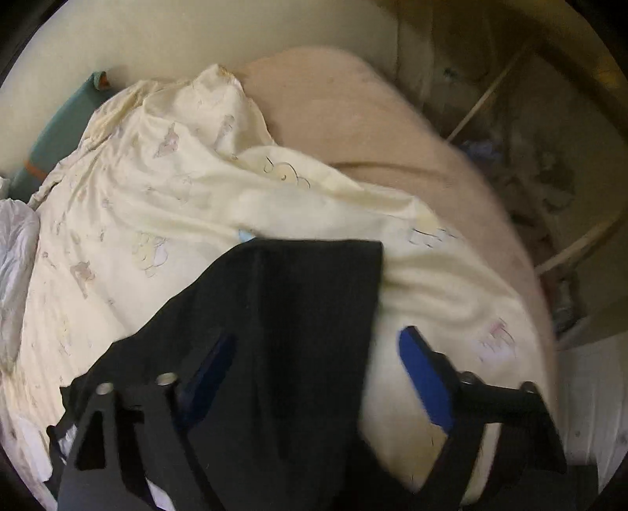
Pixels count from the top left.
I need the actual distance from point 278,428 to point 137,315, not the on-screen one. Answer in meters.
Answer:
about 0.164 metres
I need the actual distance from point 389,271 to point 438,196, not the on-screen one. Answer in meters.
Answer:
about 0.085 metres
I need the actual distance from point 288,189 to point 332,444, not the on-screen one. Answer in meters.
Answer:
about 0.187 metres
